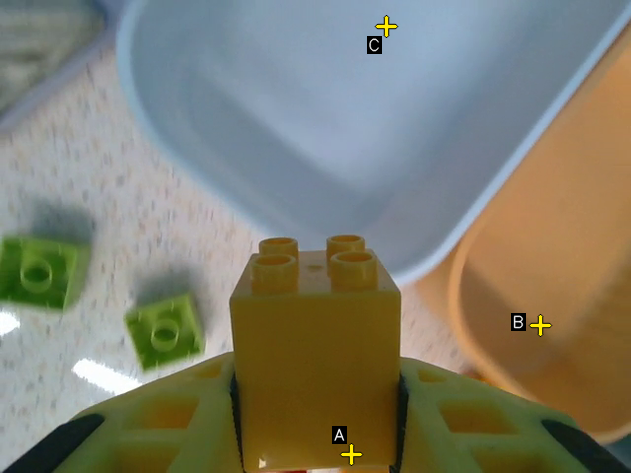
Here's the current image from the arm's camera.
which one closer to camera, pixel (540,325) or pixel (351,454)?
Pixel (351,454).
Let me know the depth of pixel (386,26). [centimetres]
Approximately 22.0 centimetres.
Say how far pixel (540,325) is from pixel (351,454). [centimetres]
Approximately 24.1 centimetres.
